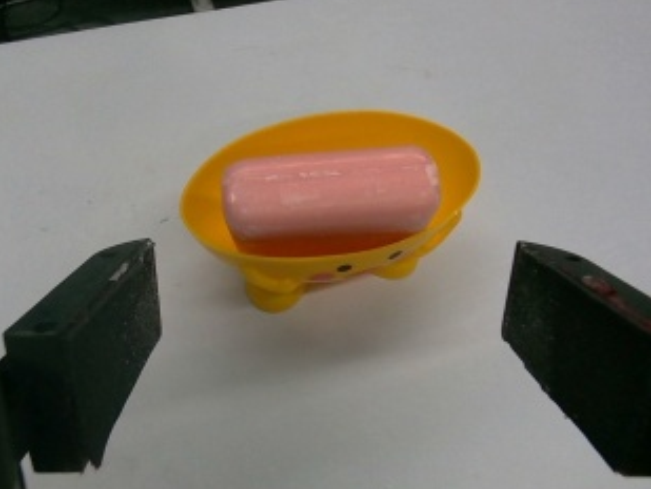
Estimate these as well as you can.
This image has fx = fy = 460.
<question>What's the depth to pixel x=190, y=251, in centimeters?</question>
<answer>22.8 centimeters</answer>
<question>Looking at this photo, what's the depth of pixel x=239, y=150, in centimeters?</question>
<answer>19.6 centimeters</answer>
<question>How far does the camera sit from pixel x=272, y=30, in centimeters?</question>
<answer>33.9 centimeters</answer>
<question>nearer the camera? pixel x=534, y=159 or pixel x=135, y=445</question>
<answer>pixel x=135, y=445</answer>
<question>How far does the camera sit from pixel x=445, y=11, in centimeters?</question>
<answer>37.0 centimeters</answer>
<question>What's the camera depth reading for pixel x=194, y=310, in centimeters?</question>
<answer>21.1 centimeters</answer>
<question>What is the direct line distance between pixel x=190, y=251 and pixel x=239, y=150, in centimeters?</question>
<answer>6.3 centimeters</answer>
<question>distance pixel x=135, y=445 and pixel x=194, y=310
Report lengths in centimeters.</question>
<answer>6.1 centimeters</answer>
